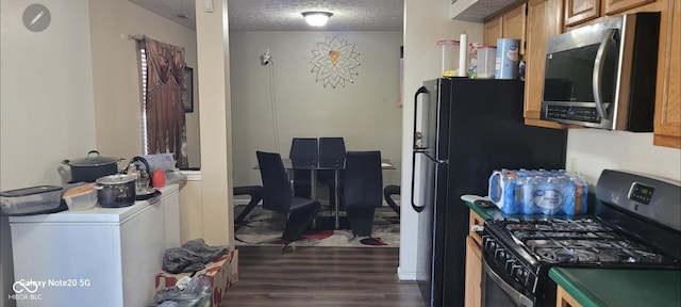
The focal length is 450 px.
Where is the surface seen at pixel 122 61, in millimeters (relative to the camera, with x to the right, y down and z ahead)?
(-1828, -773, 3789)

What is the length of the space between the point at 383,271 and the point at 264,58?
11.0ft

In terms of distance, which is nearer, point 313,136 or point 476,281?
point 476,281

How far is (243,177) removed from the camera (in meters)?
6.09

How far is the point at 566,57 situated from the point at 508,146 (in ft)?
2.69

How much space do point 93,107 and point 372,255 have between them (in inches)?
101

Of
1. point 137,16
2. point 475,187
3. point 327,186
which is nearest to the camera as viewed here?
point 475,187

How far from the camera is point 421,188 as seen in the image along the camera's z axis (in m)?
3.15

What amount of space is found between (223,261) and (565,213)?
219 cm

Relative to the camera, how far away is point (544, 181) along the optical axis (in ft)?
7.04

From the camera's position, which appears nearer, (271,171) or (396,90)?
(271,171)

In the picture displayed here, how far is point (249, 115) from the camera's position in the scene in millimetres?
6004

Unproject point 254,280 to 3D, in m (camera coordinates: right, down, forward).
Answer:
(-0.67, 0.99, 3.50)

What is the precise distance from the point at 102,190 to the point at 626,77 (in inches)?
93.9

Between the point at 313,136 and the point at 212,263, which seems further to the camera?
the point at 313,136

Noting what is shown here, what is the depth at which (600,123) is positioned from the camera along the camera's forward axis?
5.20 feet

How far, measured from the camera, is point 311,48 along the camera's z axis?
5902 mm

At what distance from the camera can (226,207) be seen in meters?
3.36

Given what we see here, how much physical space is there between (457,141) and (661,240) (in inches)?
45.7

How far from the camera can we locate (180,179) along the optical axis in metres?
3.25

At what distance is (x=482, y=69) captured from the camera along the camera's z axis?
272cm

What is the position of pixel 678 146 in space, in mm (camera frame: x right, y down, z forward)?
(984, -20, 1313)

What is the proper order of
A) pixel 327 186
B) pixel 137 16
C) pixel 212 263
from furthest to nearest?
pixel 327 186 > pixel 137 16 > pixel 212 263
